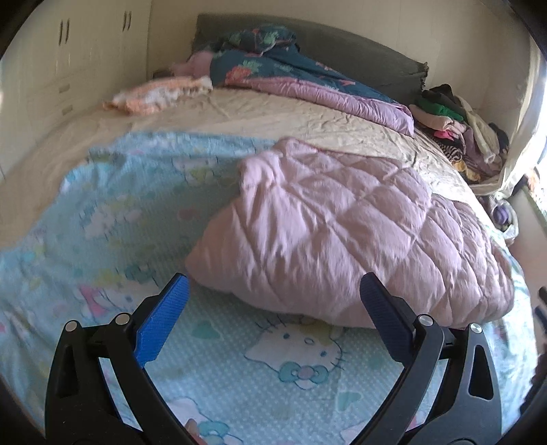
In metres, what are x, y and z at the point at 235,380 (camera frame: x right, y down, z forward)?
(-0.033, 0.141, 0.142)

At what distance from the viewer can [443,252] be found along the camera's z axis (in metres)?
0.161

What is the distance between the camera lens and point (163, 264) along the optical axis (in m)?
0.221

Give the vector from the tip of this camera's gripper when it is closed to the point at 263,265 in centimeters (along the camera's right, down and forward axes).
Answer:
(-0.7, 0.1, 2.4)

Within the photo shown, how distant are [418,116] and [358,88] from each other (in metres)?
0.829

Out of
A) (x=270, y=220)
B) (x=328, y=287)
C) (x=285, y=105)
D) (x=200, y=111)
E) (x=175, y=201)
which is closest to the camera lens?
(x=328, y=287)

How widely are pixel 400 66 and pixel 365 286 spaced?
208.9 cm

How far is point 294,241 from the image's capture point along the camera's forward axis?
166 millimetres

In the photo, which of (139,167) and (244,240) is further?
(139,167)

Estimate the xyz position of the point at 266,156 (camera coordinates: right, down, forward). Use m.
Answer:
(-0.008, -0.075, 0.252)

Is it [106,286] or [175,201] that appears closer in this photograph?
[106,286]

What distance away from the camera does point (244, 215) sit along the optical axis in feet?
0.569

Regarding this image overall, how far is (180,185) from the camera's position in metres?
0.330

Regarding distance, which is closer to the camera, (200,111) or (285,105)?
(200,111)

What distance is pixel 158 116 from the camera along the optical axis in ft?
1.885

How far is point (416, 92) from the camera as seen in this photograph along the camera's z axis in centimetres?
132.4

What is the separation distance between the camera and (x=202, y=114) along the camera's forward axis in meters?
0.620

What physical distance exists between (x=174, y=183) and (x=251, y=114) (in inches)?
17.96

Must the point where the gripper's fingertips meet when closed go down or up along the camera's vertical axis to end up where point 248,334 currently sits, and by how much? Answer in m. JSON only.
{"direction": "down", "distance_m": 0.075}

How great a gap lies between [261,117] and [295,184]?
1.690 feet

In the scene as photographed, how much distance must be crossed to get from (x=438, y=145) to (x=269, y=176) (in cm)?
164.3

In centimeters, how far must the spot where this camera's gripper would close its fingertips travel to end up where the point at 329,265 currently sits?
4.9

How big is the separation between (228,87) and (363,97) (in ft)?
2.461

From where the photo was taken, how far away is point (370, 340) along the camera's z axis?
17.9 cm

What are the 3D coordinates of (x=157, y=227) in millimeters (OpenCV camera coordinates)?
(-159, 13, 259)

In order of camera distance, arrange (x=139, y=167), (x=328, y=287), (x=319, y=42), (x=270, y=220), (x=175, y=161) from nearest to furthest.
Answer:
(x=328, y=287), (x=270, y=220), (x=139, y=167), (x=175, y=161), (x=319, y=42)

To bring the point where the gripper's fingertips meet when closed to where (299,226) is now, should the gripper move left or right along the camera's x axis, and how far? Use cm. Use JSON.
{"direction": "right", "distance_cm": 2.3}
